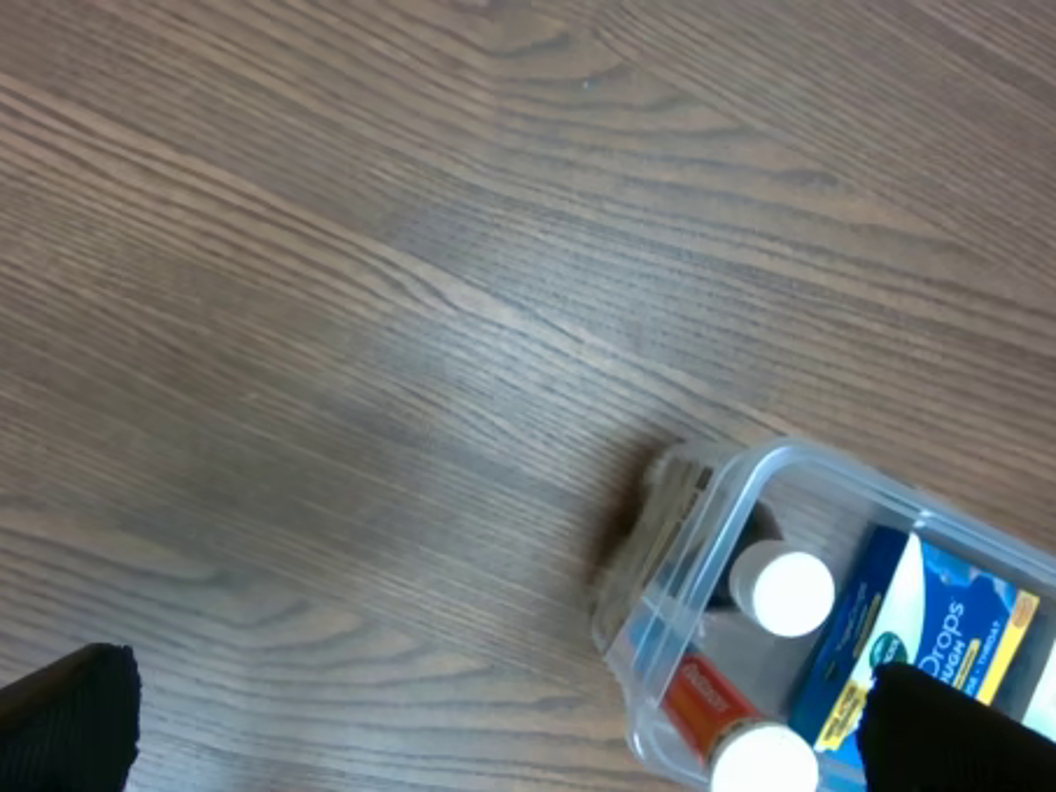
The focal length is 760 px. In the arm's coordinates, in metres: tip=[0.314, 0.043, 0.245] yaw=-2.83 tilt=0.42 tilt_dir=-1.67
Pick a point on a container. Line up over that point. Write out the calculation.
Container: pixel (684, 560)
Going straight down, the gripper lands at: (398, 453)
Offset right in the image ≈ 0.109 m
Offset up in the image ≈ -0.035 m
Image right, in the arm's axes = (cos(yaw), sin(yaw)) = (cos(-2.83), sin(-2.83)) = (-0.952, -0.307)
Image up, in the arm's axes = (-sin(yaw), cos(yaw)) = (0.307, -0.952)
Move = offset right · image right + offset up · image up = 0.109 · (-0.952, -0.307) + (-0.035) · (0.307, -0.952) = (-0.115, 0.000) m
Goal = tip + move = (0.314, 0.043) + (-0.115, 0.000) = (0.199, 0.043) m
Length of the move = √((-0.115)² + 0.000²) = 0.115 m
Lined up before the move (within 0.02 m)? 0.115 ≥ 0.02, so no
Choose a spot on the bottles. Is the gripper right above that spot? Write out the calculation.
Bottles: pixel (768, 772)
Going straight down, the gripper lands at: (398, 453)
Offset right in the image ≈ 0.107 m
Offset up in the image ≈ -0.084 m
Image right, in the arm's axes = (cos(yaw), sin(yaw)) = (cos(-2.83), sin(-2.83)) = (-0.952, -0.307)
Image up, in the arm's axes = (-sin(yaw), cos(yaw)) = (0.307, -0.952)
Move = offset right · image right + offset up · image up = 0.107 · (-0.952, -0.307) + (-0.084) · (0.307, -0.952) = (-0.128, 0.047) m
Goal = tip + move = (0.314, 0.043) + (-0.128, 0.047) = (0.186, 0.090) m
Length of the move = √((-0.128)² + 0.047²) = 0.136 m
Lined up (within 0.02 m)? 0.136 ≥ 0.02, so no
